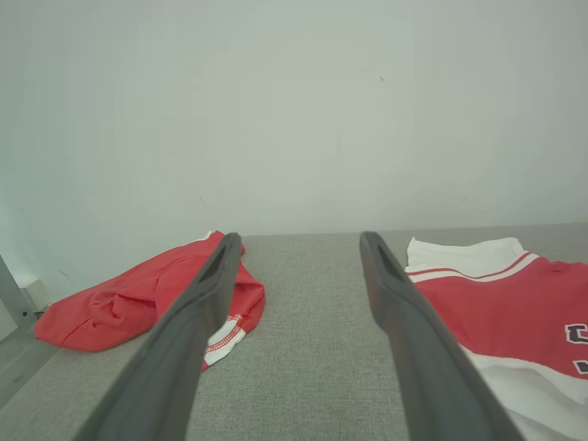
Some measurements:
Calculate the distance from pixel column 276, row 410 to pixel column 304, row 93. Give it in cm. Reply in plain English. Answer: Measured in 3D, the distance from pixel column 276, row 410 to pixel column 304, row 93 is 53.6 cm.
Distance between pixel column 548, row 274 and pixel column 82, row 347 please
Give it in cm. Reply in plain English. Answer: In the real scene, pixel column 548, row 274 and pixel column 82, row 347 are separated by 50.8 cm, point to point.
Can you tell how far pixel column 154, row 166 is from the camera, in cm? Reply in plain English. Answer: The image puts pixel column 154, row 166 at a depth of 67.4 cm.
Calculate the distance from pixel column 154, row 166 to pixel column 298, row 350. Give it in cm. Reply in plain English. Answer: The Euclidean distance from pixel column 154, row 166 to pixel column 298, row 350 measures 56.7 cm.
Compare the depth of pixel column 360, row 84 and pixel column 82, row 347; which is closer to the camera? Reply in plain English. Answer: In the comparison between pixel column 360, row 84 and pixel column 82, row 347, the closer to the camera is pixel column 82, row 347.
